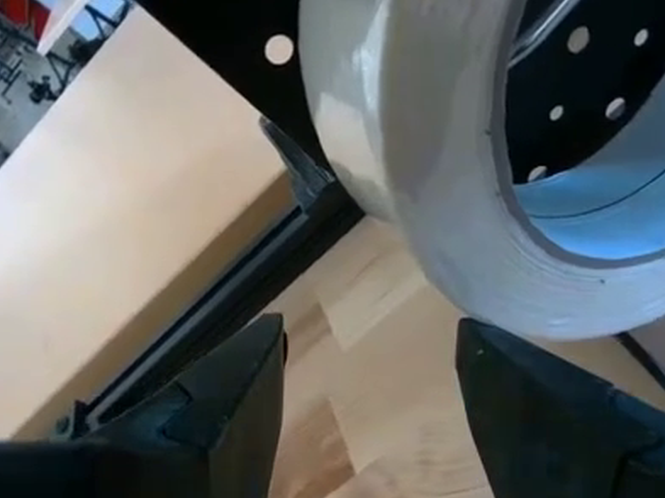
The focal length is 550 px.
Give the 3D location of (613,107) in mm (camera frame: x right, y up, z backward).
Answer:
(71, 36, -141)

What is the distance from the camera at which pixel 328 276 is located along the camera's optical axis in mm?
238

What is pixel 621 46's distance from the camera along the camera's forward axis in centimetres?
13.3

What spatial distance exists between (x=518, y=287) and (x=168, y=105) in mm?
453

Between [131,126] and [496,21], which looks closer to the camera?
[496,21]

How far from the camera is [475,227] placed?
0.099m

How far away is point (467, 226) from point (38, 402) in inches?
14.30

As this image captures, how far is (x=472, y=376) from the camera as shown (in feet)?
0.312

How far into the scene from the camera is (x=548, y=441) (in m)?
0.071

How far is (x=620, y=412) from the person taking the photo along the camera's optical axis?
6.7 cm

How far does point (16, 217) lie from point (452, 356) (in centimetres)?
67.0

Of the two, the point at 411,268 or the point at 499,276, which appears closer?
the point at 499,276

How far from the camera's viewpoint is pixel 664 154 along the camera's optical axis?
5.23 inches

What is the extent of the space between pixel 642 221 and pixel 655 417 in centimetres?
7.3

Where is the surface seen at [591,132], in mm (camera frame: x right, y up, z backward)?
(67, 30, -144)

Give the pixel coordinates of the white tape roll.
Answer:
(504, 190)

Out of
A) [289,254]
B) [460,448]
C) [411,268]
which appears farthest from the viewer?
[289,254]

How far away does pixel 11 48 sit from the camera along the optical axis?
137.86 inches
